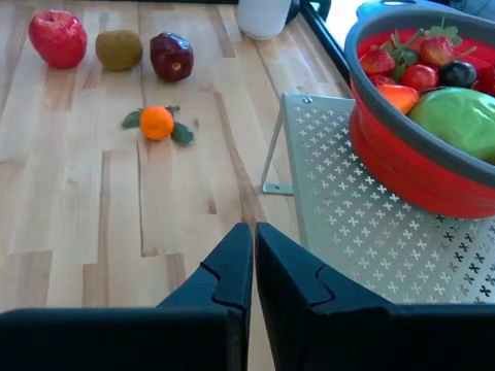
width check, the dark red fruit at 171,52 vs 27 mm: is it wider
Reply YES or NO.

YES

Kindly provide the distance between the pale perforated metal stand at 423,257 and the dark red fruit at 171,52.

413 mm

Need depth of the dark red fruit at 171,52 from the camera.

485 mm

